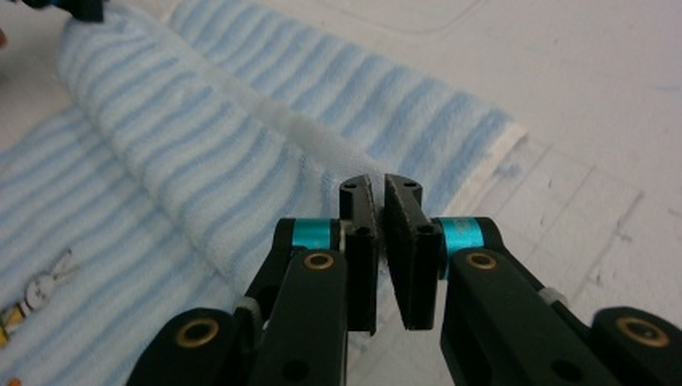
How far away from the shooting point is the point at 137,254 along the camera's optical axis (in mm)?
168

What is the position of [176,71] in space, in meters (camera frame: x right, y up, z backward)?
(-0.100, 0.074, -0.212)

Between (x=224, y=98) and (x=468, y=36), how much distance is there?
150 mm

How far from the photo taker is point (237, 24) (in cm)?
24.5

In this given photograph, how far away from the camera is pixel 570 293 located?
0.128 m

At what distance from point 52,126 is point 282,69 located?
0.162 metres

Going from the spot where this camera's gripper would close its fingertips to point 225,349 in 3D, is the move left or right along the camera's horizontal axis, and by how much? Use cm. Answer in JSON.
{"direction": "left", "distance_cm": 2.5}

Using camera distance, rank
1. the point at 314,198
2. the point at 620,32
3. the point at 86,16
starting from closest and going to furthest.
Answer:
the point at 314,198
the point at 620,32
the point at 86,16

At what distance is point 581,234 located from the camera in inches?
5.46

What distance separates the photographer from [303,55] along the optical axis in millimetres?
218

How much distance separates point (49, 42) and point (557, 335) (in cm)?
40.5

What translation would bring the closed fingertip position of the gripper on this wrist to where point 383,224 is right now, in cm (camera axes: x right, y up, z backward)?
(0.4, -0.3, 1.1)

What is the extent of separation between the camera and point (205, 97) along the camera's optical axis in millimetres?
193

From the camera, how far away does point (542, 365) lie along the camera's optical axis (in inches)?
1.75

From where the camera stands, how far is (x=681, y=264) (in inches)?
5.00

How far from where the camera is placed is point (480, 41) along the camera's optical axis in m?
0.208

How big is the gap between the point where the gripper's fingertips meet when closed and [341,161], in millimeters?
35

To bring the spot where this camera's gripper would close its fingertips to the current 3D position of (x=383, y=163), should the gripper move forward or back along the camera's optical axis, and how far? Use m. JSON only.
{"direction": "forward", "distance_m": 0.058}

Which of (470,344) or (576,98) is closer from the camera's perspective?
(470,344)

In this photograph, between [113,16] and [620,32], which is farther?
[113,16]

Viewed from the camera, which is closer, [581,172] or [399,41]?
[581,172]

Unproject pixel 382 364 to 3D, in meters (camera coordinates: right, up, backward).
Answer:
(0.015, -0.062, -0.126)

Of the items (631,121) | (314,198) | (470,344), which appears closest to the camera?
(470,344)

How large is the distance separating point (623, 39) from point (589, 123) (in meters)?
0.067

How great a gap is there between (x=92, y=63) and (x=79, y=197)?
0.278ft

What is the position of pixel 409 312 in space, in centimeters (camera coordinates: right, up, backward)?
(1.5, -2.7, -7.8)

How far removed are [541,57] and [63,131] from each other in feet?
0.982
